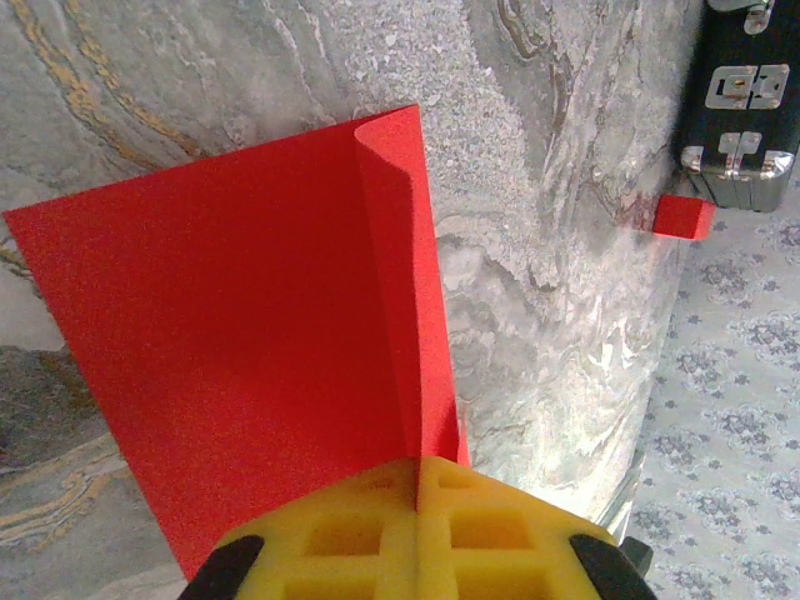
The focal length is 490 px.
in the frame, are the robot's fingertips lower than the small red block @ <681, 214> Yes
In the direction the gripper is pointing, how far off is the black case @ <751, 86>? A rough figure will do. ~0.27 metres
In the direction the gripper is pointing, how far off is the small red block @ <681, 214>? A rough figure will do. ~0.29 metres
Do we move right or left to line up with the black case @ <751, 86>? Right
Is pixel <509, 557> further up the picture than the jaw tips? No
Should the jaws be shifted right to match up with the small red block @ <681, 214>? Yes
